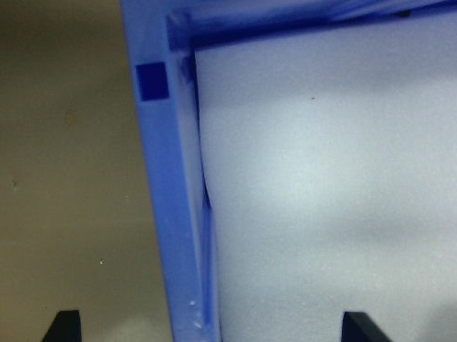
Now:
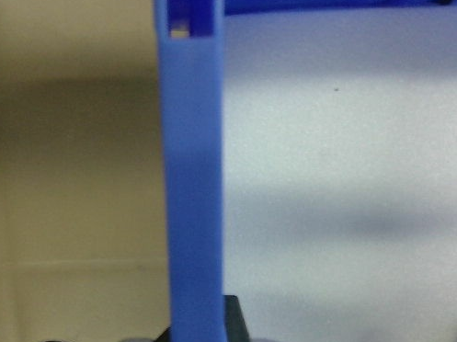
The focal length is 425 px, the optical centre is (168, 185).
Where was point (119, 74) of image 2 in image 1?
out of view
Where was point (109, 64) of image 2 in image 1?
out of view
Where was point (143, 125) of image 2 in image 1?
out of view
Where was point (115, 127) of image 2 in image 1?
out of view
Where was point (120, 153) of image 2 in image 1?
out of view
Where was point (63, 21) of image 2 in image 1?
out of view
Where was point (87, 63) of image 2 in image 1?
out of view
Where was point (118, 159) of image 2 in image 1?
out of view
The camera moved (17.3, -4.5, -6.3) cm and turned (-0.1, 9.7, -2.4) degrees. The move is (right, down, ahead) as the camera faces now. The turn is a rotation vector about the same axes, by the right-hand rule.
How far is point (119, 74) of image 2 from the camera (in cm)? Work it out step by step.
Same point in image 1: out of view, so can't triangulate
Depth by eye ≈ 30.4 cm
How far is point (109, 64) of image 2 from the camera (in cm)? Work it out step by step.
Same point in image 1: out of view, so can't triangulate
Depth by eye ≈ 30.2 cm
